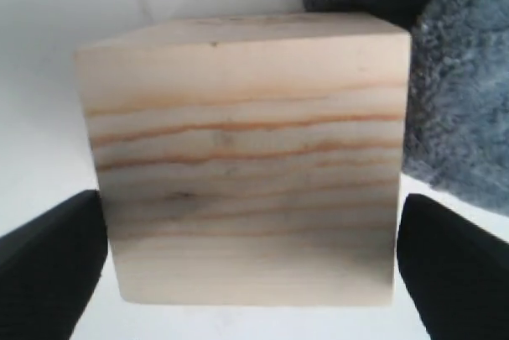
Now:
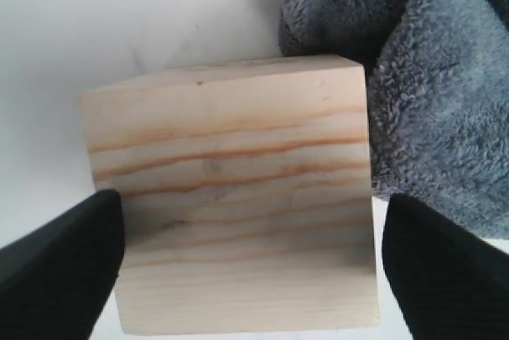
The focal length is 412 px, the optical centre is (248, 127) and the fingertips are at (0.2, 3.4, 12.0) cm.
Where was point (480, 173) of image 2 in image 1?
out of view
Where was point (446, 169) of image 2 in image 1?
[484, 144]
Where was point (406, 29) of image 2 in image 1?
out of view
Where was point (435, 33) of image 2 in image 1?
out of view
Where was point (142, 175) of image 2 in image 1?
[145, 143]
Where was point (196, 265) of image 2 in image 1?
[200, 239]
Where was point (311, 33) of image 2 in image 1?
out of view
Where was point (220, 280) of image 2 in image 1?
[225, 255]
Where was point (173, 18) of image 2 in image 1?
out of view
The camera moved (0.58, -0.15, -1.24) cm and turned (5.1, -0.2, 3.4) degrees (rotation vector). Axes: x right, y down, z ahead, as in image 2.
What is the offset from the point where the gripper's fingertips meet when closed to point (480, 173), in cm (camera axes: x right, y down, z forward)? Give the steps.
Match in image 1: out of view, so can't triangulate
Estimated depth ≈ 12.6 cm
Right of the camera = (x − centre x) × depth ÷ focal length = (480 − 248) × 12.6 ÷ 412 = 7.1 cm
Down from the camera = (y − centre y) × depth ÷ focal length = (173 − 127) × 12.6 ÷ 412 = 1.4 cm
From the fingertips = (right, down, depth) − fingertips = (7.1, 1.4, 12.6) − (0.2, 3.4, 12.0) = (6.9, -2.0, 0.6) cm
Between the fingers? no
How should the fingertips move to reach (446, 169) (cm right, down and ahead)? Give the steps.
Match in image 1: (484, 144)
Lens distortion: small
Without the rotation = (484, 144) rotated by (-5.1, 0.2, -3.4) degrees = (489, 167)
Disparity in x = 489 − 446 = 43 px
Pixels from centre = 489 − 248 = 241 px
Depth = (focal length × move right − pixels from centre × move ahead) ÷ disparity = (412 × 0.58 − 241 × (-1.24)) ÷ 43 = (238.96 − (-298.84)) ÷ 43 = 537.8 ÷ 43 = 12.5 cm
Right of the camera = (x − centre x) × depth ÷ focal length = (446 − 248) × 12.5 ÷ 412 = 6.0 cm
Down from the camera = (y − centre y) × depth ÷ focal length = (169 − 127) × 12.5 ÷ 412 = 1.3 cm
From the fingertips = (right, down, depth) − fingertips = (6.0, 1.3, 12.5) − (0.2, 3.4, 12.0) = (5.8, -2.1, 0.5) cm
Between the fingers? no
